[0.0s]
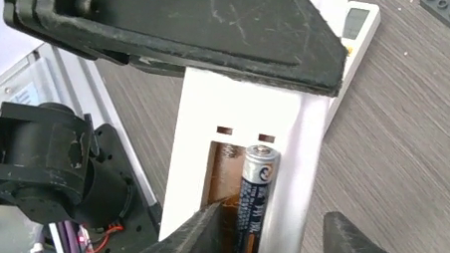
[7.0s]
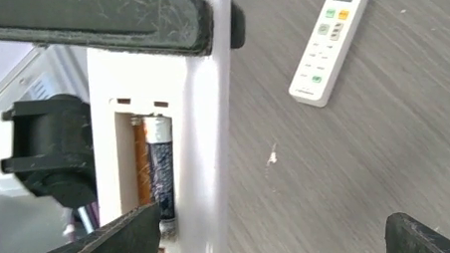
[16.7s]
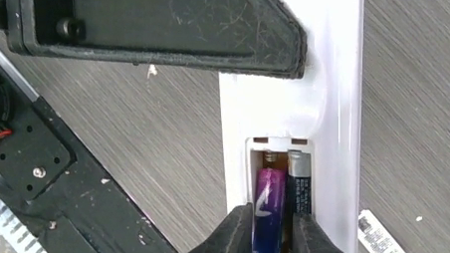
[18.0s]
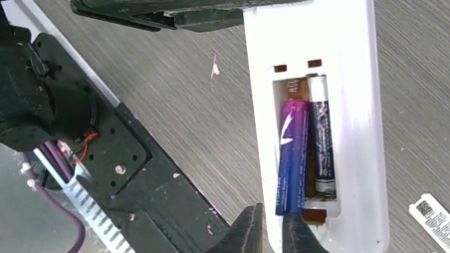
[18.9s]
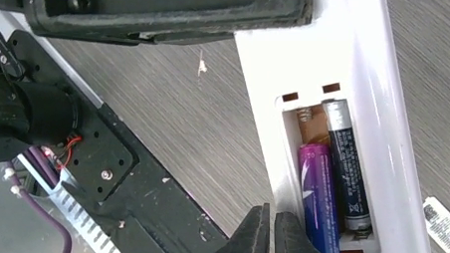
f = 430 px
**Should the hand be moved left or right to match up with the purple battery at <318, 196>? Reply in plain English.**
I'd say right.

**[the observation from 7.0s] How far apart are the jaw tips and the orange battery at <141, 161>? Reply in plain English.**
It measures 2.0 inches.

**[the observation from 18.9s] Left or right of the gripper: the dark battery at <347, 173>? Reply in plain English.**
Right, I think.

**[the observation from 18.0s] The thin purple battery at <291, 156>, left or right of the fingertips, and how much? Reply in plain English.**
Roughly 0.3 inches to the right for the thin purple battery at <291, 156>.

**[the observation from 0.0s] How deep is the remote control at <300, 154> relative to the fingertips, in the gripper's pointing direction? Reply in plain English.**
Approximately 0.4 inches.

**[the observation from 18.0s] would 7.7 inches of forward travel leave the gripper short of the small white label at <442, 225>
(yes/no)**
no

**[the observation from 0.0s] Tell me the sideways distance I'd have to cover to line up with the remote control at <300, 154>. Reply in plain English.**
Should be 0.4 inches to the right.

